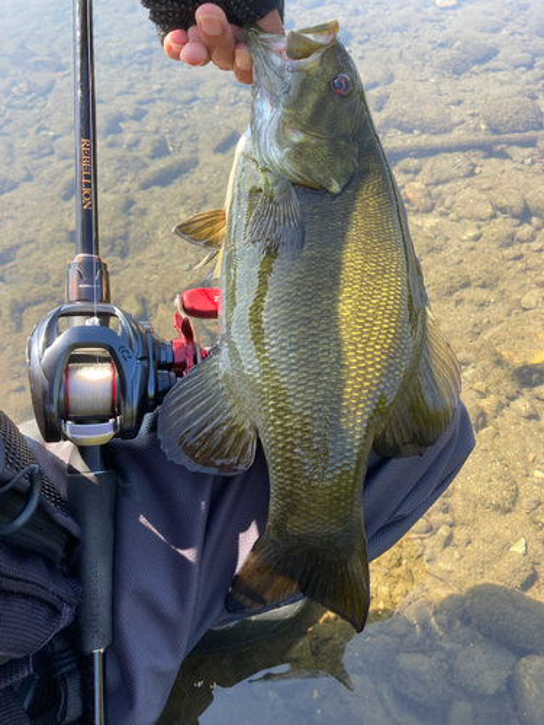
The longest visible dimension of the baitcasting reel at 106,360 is 4.7 inches.
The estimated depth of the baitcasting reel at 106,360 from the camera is 13.6 inches.
